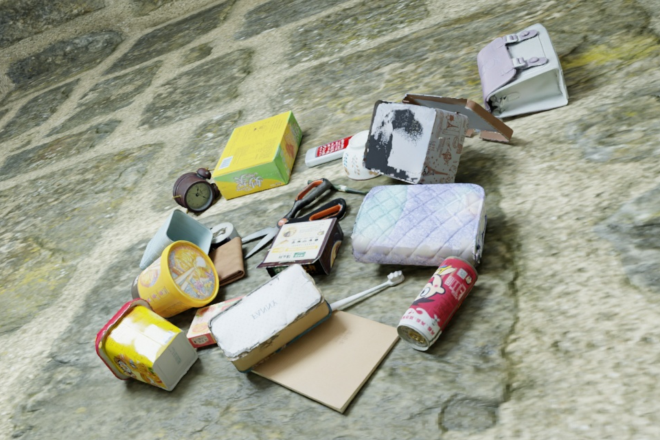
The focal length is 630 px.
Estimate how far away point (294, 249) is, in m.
1.050
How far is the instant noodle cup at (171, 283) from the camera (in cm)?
109.8
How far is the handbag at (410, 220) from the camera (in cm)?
95.9
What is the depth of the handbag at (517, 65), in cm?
119.9
